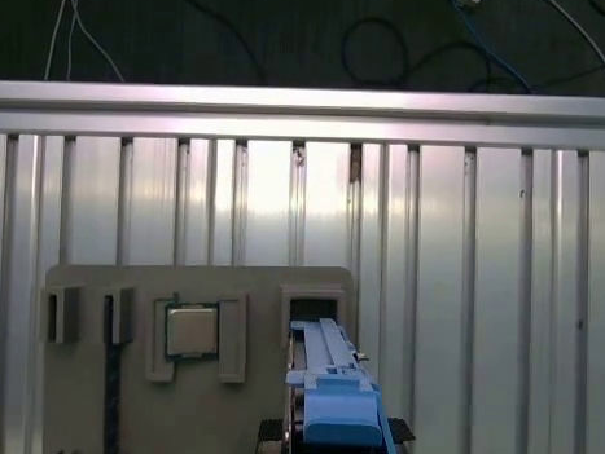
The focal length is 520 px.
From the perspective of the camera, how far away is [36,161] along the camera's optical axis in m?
0.357

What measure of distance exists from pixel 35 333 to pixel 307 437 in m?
0.297

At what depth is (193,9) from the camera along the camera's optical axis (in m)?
1.226

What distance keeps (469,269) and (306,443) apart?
26.9cm

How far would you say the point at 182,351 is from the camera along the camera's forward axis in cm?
33.0

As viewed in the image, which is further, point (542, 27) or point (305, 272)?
point (542, 27)

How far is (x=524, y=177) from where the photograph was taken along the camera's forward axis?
36.6cm

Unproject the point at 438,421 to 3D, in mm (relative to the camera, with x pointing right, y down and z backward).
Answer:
(94, 134, -350)

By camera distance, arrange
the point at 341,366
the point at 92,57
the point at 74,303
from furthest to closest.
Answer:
the point at 92,57
the point at 74,303
the point at 341,366

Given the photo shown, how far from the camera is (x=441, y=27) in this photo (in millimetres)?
1230

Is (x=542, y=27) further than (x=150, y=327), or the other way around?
(x=542, y=27)

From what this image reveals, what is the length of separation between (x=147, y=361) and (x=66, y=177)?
0.463 ft

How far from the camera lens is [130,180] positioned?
0.362 m

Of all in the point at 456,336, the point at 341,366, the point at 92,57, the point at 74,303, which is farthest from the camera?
the point at 92,57

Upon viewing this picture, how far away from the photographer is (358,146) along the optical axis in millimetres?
365

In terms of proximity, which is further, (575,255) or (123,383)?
(575,255)

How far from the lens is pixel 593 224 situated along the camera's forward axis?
1.188ft

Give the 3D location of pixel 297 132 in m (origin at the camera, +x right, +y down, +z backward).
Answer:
(-0.004, -0.066, -0.361)

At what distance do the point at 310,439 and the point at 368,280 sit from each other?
0.242 metres

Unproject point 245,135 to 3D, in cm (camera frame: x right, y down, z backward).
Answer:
(-4.0, -6.4, -36.1)

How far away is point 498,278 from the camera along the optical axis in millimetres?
358

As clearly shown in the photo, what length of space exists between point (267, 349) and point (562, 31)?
123.4 cm

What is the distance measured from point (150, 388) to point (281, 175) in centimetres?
17.0
